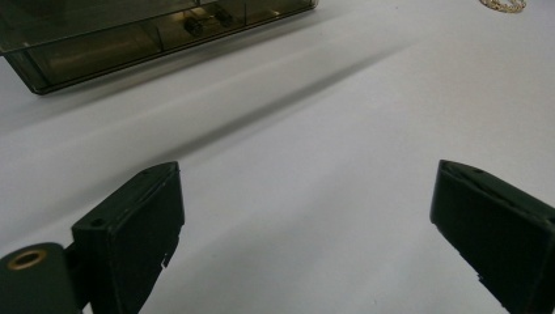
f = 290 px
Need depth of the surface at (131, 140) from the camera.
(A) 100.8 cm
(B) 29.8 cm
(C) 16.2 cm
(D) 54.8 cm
C
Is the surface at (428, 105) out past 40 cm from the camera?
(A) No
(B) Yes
A
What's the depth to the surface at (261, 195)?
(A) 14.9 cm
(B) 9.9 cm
A
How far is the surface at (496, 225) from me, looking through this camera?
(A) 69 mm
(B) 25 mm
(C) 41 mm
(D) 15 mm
A
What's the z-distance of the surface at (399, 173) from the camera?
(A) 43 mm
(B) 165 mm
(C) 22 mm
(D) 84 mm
B
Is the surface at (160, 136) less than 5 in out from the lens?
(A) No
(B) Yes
A
